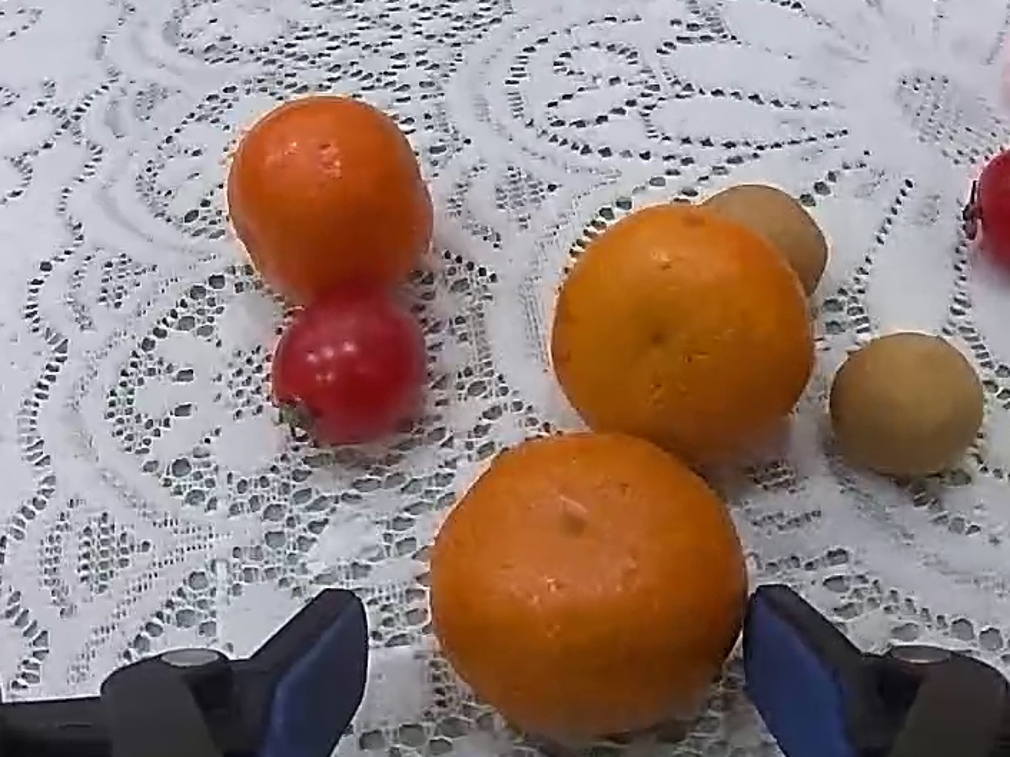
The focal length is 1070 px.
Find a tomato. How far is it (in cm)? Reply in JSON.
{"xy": [352, 359], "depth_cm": 19.2}
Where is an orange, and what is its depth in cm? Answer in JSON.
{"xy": [591, 565], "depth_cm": 14.3}
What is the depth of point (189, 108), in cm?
27.5
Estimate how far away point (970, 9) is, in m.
0.285
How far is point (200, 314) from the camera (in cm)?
22.9
